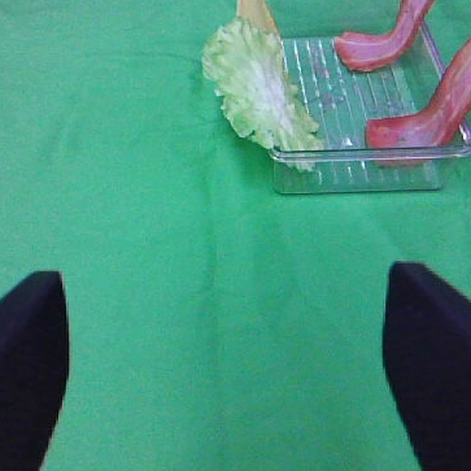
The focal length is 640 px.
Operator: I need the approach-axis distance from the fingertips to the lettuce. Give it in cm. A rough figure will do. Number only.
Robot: 30
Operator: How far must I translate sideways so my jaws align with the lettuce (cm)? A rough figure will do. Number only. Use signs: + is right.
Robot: 3
